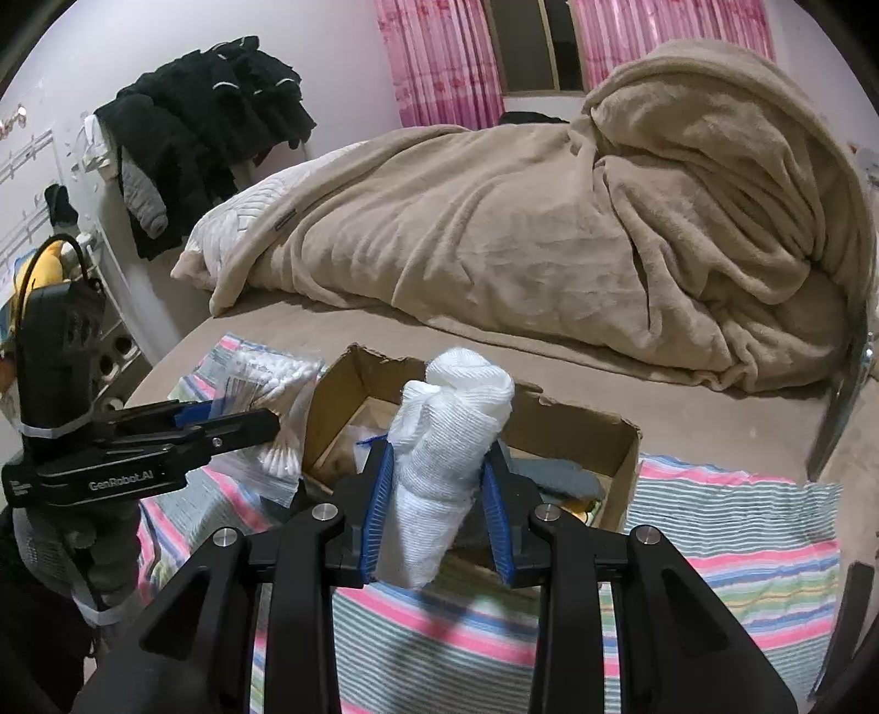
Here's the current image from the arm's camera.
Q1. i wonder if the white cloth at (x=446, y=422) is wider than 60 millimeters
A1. no

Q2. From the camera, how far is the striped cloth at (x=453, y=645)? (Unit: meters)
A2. Maybe 0.163 meters.

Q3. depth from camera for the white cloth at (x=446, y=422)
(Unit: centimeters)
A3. Looks like 11.0 centimeters.

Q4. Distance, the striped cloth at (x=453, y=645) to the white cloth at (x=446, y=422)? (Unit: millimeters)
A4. About 175 millimeters.

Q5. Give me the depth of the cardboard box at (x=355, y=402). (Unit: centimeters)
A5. Close to 32.6 centimeters.

